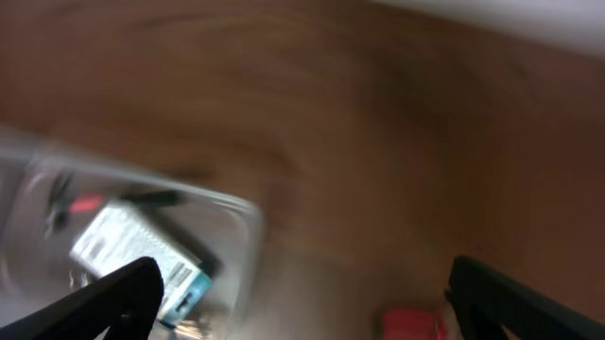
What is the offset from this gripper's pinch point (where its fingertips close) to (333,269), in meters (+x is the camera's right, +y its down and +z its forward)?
(0.040, 0.085, 0.268)

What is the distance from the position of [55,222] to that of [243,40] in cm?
32.4

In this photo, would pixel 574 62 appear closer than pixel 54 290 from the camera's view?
No

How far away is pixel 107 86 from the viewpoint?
38.9 centimetres

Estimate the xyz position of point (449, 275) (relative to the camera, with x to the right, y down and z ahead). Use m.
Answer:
(0.177, 0.126, 0.361)

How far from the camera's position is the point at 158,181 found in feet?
1.229

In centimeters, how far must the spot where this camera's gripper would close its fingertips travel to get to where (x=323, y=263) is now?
28.1

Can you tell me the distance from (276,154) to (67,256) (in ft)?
0.916

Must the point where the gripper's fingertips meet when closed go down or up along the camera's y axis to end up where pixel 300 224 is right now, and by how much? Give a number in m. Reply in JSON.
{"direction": "down", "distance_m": 0.032}

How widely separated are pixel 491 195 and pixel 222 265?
33.5cm

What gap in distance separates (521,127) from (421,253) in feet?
0.671

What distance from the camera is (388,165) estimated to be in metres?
0.377

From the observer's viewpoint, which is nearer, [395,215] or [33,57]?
[395,215]

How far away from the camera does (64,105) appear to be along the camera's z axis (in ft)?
1.268

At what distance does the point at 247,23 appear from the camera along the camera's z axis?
0.398m

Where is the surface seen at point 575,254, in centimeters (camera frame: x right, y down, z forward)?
(32.9, 10.3, 36.3)

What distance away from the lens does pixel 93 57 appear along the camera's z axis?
39.3 centimetres

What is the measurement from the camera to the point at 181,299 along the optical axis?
332mm

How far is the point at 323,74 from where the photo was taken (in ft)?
1.280

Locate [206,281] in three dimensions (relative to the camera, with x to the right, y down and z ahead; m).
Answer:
(-0.103, 0.125, 0.338)

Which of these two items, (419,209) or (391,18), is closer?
(419,209)

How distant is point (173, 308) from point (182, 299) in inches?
0.55

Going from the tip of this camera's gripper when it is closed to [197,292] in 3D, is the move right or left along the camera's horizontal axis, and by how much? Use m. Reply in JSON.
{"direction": "left", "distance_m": 0.113}

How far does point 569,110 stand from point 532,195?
0.120 m

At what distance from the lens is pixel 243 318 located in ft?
1.168
